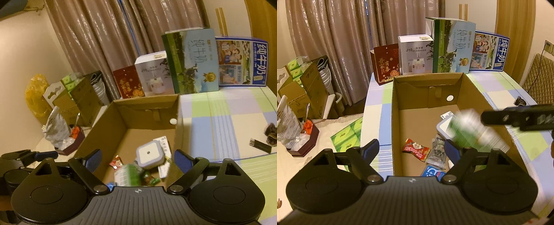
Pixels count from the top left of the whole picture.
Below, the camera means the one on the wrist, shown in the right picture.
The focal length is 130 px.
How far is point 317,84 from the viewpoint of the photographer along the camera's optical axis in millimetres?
894

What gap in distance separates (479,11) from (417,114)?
86.7cm

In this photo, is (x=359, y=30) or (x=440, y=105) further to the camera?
(x=359, y=30)

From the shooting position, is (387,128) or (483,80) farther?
(483,80)

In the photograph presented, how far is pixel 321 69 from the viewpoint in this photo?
988 millimetres

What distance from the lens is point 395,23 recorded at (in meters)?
1.13

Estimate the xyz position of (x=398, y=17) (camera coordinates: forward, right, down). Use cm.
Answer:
(109.6, -13.9, -96.6)

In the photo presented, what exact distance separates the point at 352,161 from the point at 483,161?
0.10 m

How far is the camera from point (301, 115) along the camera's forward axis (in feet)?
2.34

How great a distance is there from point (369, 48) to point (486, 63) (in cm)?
116.5

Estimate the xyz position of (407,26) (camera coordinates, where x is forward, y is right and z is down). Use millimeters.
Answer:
(1155, -45, -875)

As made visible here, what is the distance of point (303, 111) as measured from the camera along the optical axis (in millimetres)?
716

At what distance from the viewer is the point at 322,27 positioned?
2.954ft

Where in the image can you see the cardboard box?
(396, 110)

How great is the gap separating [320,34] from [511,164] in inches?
63.32

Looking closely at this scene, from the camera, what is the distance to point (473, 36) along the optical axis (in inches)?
18.43

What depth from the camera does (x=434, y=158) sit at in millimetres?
282

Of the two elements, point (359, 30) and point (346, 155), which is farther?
point (359, 30)

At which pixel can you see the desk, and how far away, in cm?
(501, 89), 50.9 cm
